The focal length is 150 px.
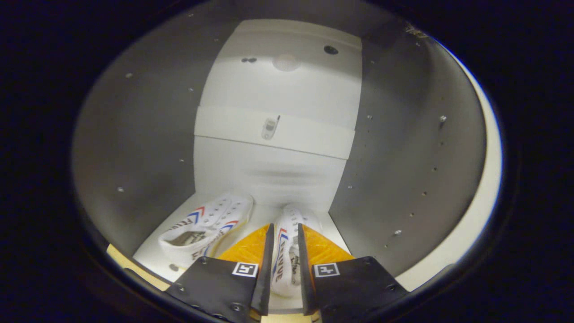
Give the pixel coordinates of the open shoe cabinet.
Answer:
[148, 134]

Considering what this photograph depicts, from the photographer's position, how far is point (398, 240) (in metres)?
0.126

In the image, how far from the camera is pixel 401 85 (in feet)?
0.483

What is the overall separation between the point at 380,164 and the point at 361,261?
0.185m

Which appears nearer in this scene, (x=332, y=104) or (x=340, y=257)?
(x=340, y=257)

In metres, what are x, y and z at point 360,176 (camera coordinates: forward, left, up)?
(0.259, -0.130, -0.019)

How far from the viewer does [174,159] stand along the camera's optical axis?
0.207m

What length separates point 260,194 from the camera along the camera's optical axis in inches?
13.28

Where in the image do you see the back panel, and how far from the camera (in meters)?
[278, 170], 0.326 meters

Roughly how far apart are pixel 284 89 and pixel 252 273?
33.1cm

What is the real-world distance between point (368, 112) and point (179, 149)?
0.383 meters

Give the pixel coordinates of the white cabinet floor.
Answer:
(152, 253)

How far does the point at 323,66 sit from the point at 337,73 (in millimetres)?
38

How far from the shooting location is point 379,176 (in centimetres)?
20.3

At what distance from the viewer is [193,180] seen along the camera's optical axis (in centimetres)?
29.3

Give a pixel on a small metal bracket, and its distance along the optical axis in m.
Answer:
[269, 128], 0.294 m

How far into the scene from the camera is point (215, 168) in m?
0.307

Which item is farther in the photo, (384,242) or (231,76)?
(231,76)

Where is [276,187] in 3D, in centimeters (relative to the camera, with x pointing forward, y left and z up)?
(33.8, 3.7, -5.4)

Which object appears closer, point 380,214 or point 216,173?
point 380,214

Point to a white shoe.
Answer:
(287, 255)

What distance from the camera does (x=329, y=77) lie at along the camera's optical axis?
0.872 feet
